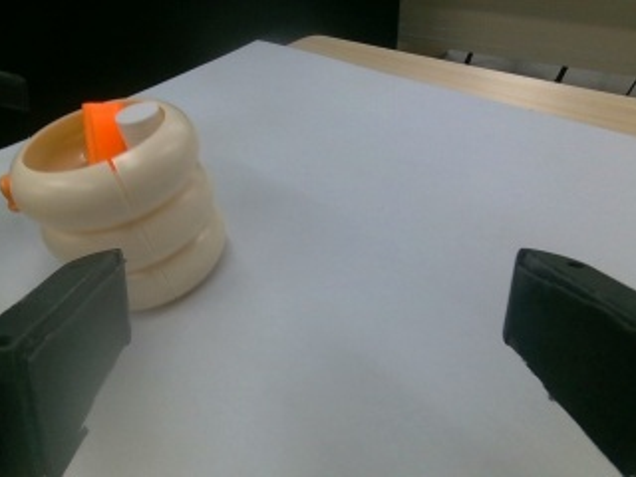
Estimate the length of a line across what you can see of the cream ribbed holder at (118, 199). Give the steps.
Physical size ≈ 12.7 cm
Edges: (60, 120), (204, 279)
Apparent size = √((204 − 60)² + (279 − 120)²) = 215 px
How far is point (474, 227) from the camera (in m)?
0.268
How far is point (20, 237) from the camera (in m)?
0.347
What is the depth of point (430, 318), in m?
0.225
